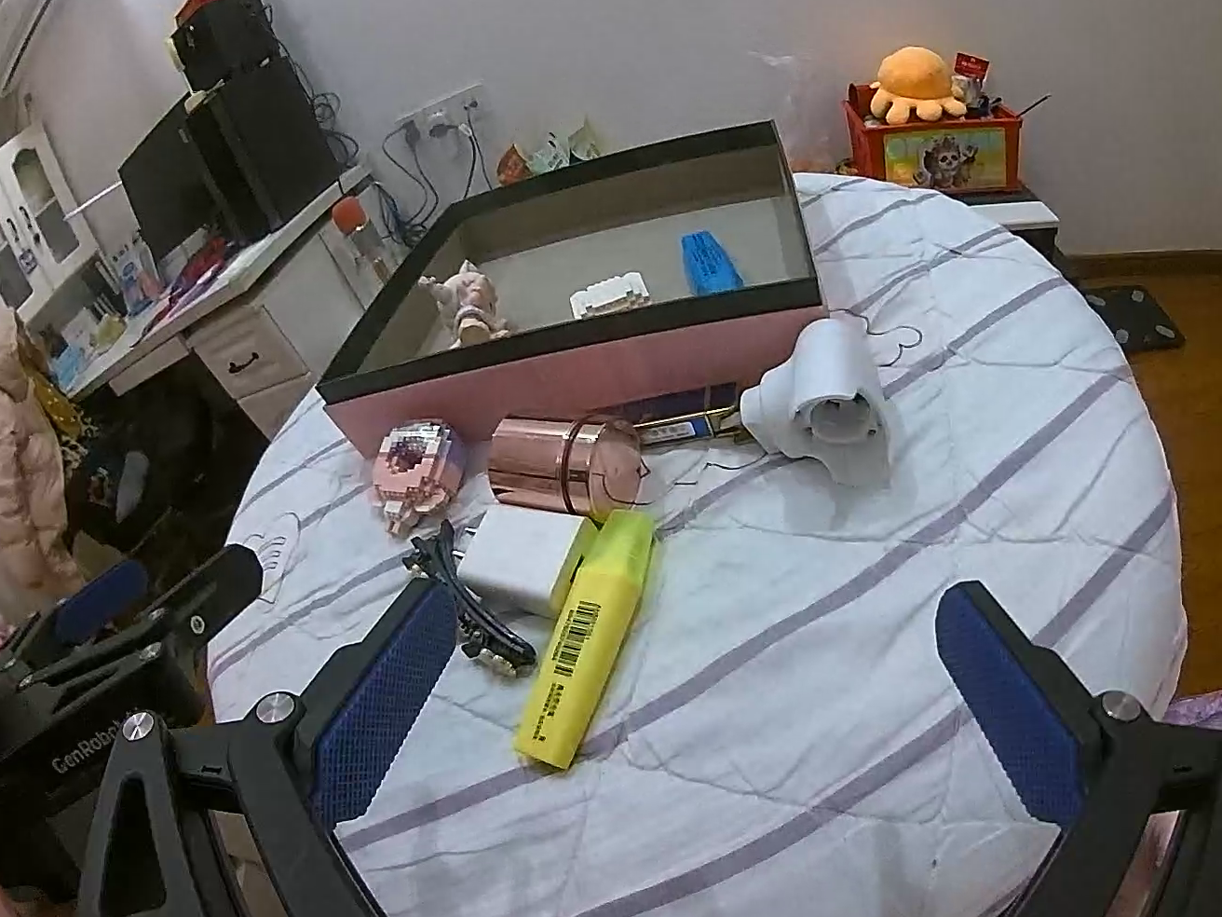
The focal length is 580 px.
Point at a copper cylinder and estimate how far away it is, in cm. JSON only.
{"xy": [581, 468], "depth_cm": 21.8}
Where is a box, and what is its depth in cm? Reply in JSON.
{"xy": [571, 228], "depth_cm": 44.9}
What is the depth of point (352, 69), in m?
1.006
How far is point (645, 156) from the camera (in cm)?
41.1
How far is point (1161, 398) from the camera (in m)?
0.993
